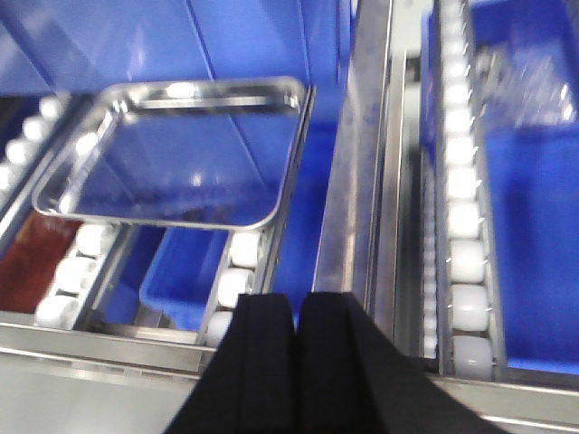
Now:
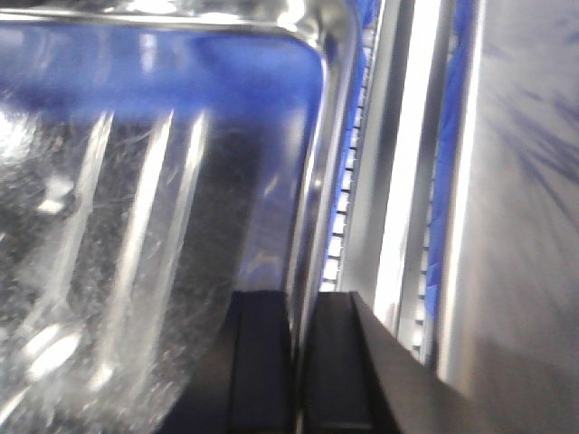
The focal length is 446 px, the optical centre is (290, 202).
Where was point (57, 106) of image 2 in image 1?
[184, 141]
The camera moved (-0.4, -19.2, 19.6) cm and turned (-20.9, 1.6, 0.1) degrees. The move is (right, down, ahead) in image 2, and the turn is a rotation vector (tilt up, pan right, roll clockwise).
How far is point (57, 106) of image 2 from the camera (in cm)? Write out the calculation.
In image 1: (184, 141)
Lens distortion: small
Without the rotation = (184, 141) rotated by (20.9, -1.6, -0.1) degrees = (156, -43)
Parallax in y = -43 - 106 = -149 px
Pixels from centre = -43 - 202 = -245 px
Depth = (focal length · move down - pixels from centre · move ahead) / parallax = (446 · (-19.2) - (-245) · 19.6) / (-149) = (-8563.2 - (-4802)) / (-149) = -3761.2 / (-149) = 25.2 cm
